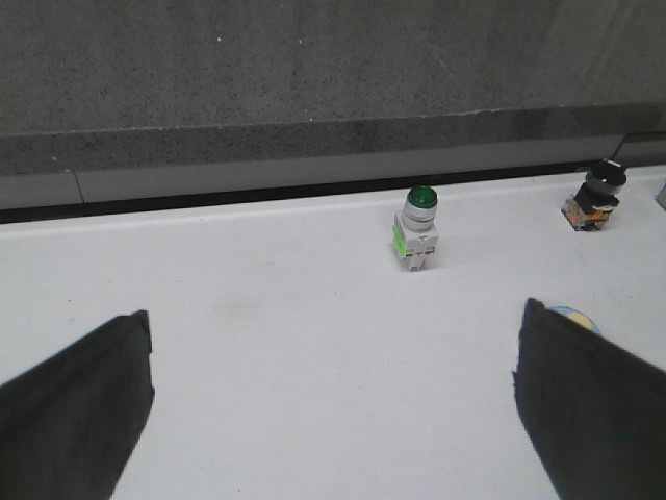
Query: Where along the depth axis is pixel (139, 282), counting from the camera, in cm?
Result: Somewhere near 43.2 centimetres.
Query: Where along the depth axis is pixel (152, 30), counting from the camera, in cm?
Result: Somewhere near 55.2 centimetres.
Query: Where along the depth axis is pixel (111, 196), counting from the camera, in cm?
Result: Somewhere near 48.3 centimetres.
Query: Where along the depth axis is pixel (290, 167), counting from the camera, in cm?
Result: Somewhere near 50.8 centimetres.
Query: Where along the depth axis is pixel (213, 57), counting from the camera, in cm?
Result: Somewhere near 52.4 centimetres.
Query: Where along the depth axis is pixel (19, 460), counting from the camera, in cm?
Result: Somewhere near 6.1 centimetres.
